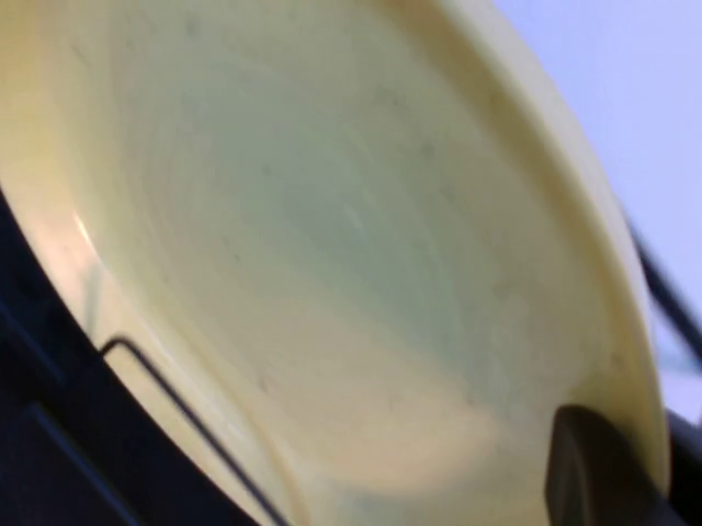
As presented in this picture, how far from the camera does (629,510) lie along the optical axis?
0.267ft

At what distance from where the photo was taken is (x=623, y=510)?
81 millimetres

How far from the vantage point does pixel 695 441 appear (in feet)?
0.325

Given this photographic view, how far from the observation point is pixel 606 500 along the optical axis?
8.4 cm

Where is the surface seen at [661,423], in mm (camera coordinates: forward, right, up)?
(102, 49, -23)

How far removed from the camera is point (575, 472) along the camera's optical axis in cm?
9.8

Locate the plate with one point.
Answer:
[330,252]

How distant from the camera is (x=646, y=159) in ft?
0.966

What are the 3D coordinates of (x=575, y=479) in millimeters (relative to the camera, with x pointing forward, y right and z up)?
(97, 34, -31)

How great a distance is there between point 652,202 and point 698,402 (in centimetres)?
12.2

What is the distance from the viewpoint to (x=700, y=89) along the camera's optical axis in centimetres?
27.1

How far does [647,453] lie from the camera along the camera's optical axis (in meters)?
0.100
